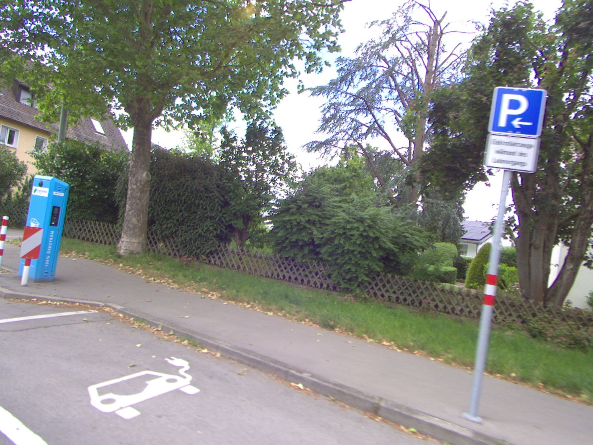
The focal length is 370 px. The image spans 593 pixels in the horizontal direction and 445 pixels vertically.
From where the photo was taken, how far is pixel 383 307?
27.8 ft

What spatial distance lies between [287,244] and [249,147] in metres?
3.88

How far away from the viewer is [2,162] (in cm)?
1679

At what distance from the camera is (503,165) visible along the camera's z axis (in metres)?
3.35

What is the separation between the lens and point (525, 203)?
30.3ft

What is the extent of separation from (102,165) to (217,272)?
6330 mm

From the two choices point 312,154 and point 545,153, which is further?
point 312,154

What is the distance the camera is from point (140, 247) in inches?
381

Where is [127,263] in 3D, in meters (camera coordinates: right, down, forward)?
(-4.12, 0.96, 8.92)

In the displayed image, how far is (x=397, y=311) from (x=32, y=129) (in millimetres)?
27277

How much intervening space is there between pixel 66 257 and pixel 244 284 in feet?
16.4

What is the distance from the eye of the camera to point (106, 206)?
13.2 metres

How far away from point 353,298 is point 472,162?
394cm

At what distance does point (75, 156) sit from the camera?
1234cm

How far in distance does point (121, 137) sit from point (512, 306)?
33.6 m

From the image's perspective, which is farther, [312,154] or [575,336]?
[312,154]

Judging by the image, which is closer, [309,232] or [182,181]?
[309,232]

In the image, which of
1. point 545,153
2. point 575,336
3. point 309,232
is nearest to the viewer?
point 545,153

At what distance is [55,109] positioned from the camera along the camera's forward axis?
1408cm

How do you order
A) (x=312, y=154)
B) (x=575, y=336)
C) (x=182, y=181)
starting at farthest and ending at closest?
(x=312, y=154) > (x=182, y=181) > (x=575, y=336)

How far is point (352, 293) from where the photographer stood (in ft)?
32.8

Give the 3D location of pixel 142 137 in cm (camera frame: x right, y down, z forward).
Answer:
(-401, -213, 961)

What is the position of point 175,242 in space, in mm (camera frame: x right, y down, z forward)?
(-3881, 611, 11726)
